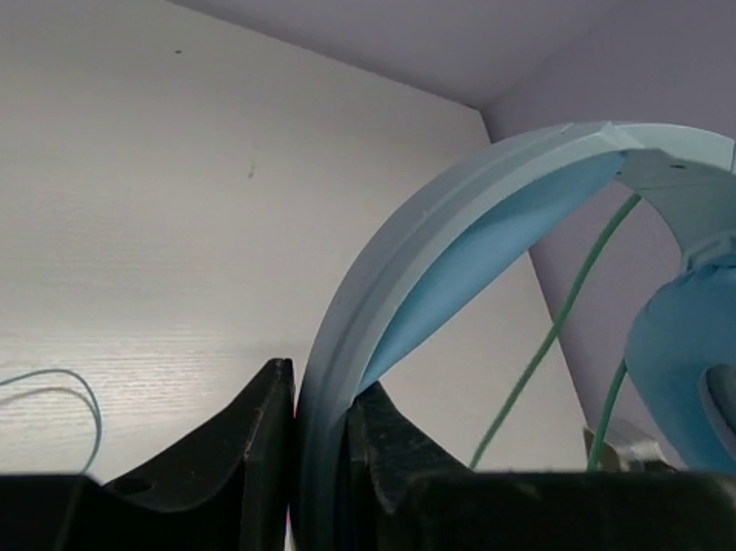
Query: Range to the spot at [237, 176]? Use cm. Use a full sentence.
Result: Measured from the camera, the spot at [237, 176] is 57.4cm away.
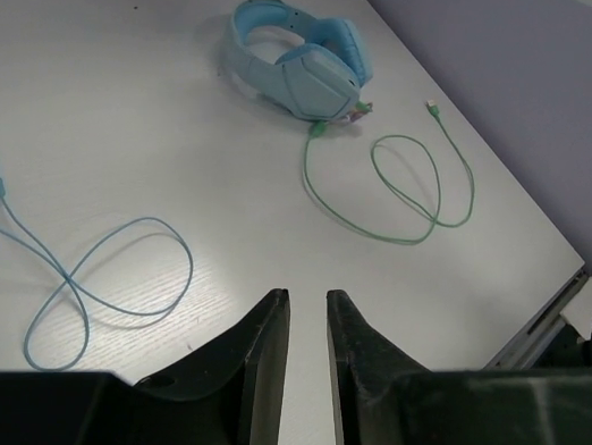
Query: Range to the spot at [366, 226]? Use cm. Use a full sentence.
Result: Measured from the camera, the spot at [366, 226] is 56.7cm away.
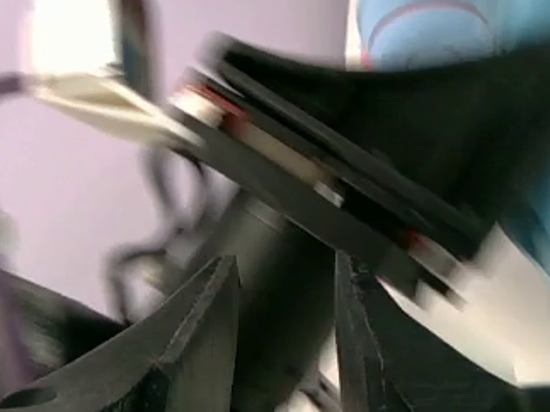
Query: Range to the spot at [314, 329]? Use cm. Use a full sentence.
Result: Measured from the camera, the spot at [314, 329] is 19.5cm away.
